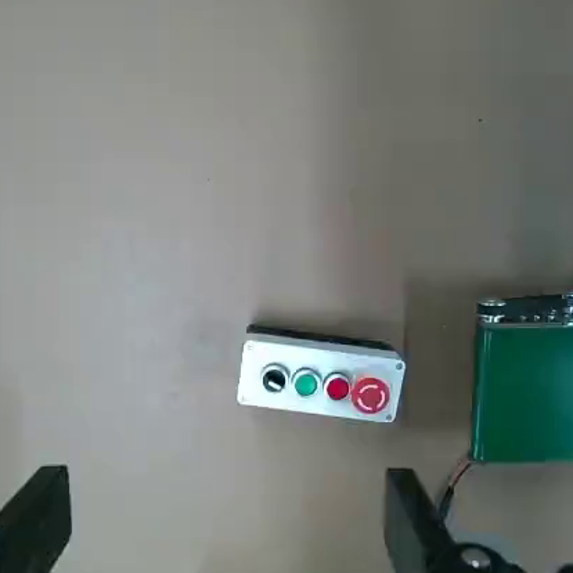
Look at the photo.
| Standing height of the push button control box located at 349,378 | 8.9 cm |
